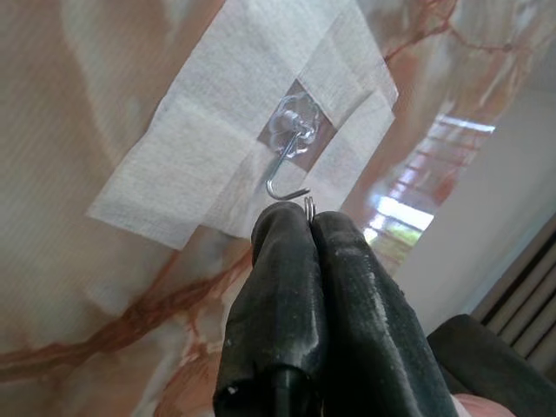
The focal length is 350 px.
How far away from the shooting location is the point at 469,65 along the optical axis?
0.648 feet

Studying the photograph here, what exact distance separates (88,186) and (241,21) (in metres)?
0.058

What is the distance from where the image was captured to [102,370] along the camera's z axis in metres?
0.120

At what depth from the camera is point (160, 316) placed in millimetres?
126

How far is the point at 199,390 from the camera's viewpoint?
17.0 cm

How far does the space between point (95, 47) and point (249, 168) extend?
0.188 feet

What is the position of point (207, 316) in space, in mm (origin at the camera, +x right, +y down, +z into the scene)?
(-29, 49, 146)

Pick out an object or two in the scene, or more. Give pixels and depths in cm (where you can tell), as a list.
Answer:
- key ring (308, 204)
- hook (269, 183): 12.9 cm

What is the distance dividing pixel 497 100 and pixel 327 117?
19.4cm

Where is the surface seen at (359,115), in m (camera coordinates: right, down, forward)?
(0.035, -0.036, 0.146)

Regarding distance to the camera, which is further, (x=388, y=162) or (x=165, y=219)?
(x=388, y=162)

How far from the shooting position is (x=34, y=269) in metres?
0.089

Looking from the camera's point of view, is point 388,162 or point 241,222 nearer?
point 241,222

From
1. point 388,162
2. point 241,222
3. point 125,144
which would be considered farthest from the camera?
point 388,162

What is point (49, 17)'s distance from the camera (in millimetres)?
68

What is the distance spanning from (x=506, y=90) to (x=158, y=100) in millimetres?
269

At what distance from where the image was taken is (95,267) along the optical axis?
0.099 m

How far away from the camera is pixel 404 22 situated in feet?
0.453
